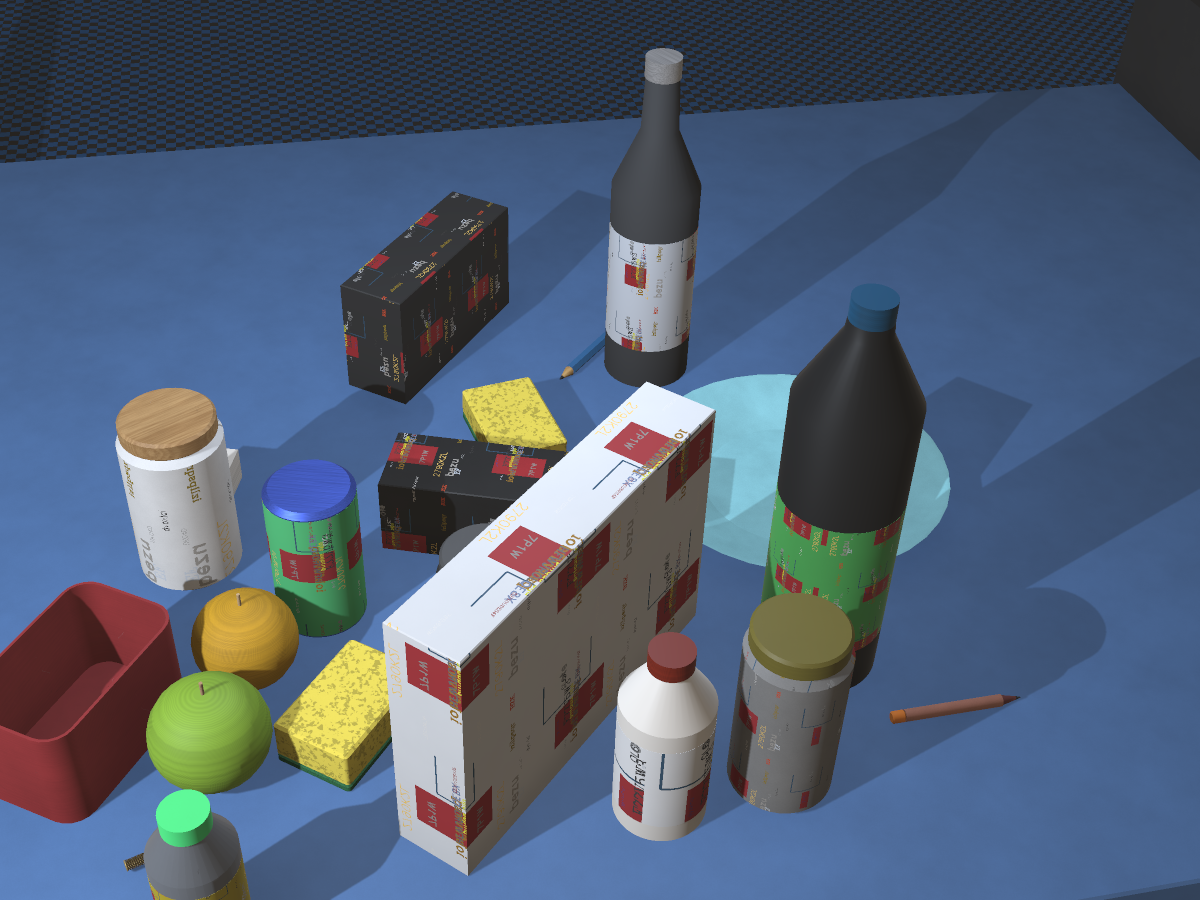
The z-distance from the camera to the jar at <790, 702> is 94.3 centimeters.
The front-to-back separation from the surface at <865, 519> back to the surface at <742, 208> is 63.5 centimeters.
The camera is separated from the bottle at <194, 852> by 86.4 centimeters.
The surface at <1167, 606> appears at a camera distance of 118.2 centimeters.
The surface at <491, 797> is at a depth of 95.6 centimeters.
